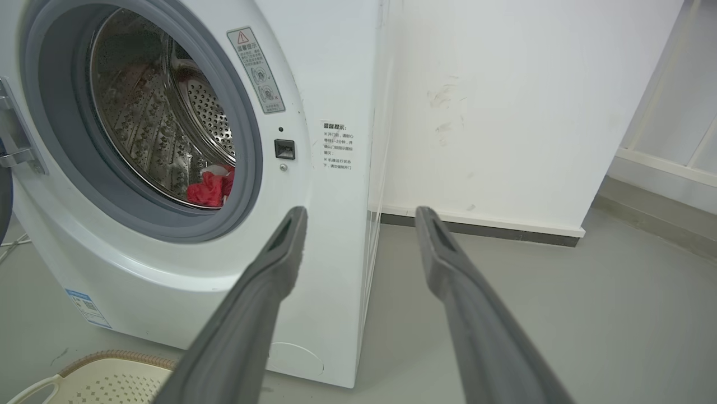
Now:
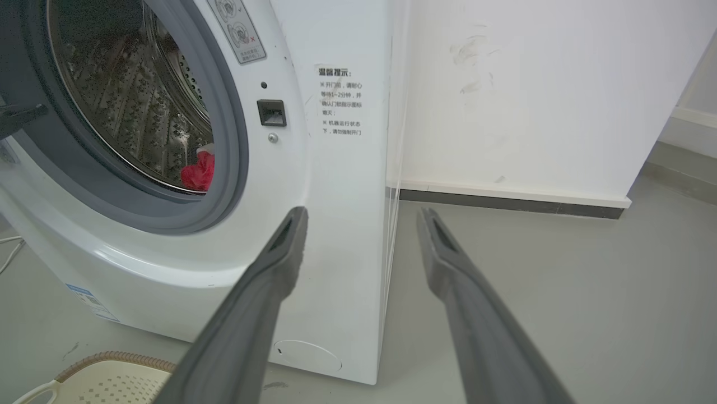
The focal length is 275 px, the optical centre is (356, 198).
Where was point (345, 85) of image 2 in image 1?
[341, 135]
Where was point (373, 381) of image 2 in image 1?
[351, 385]
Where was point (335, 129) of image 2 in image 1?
[332, 164]
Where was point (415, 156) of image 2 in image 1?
[396, 183]
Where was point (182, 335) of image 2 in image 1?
[174, 340]
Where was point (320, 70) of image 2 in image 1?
[325, 124]
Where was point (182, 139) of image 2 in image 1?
[185, 159]
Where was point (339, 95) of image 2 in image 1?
[337, 141]
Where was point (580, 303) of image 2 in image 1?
[538, 320]
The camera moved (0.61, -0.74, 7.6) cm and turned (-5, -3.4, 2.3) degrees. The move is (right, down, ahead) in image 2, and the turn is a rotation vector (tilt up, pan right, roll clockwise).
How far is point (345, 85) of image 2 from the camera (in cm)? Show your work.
In image 1: (341, 135)
Lens distortion: small
Without the rotation = (341, 135) rotated by (5, 3.4, -2.3) degrees = (354, 110)
Disparity in y = 110 - 85 = 25 px
Pixels from centre = 110 - 198 = -88 px
Depth = (focal length * move down - pixels from centre * move ahead) / disparity = (275 * (-0.74) - (-88) * 7.6) / 25 = (-203.5 - (-668.8)) / 25 = 465.3 / 25 = 18.6 cm
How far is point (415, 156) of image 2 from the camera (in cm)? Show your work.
In image 1: (396, 183)
Lens distortion: small
Without the rotation = (396, 183) rotated by (5, 3.4, -2.3) degrees = (412, 157)
Disparity in x = 412 - 415 = -3 px, too small to triangulate
Depth ≈ 86.3 cm
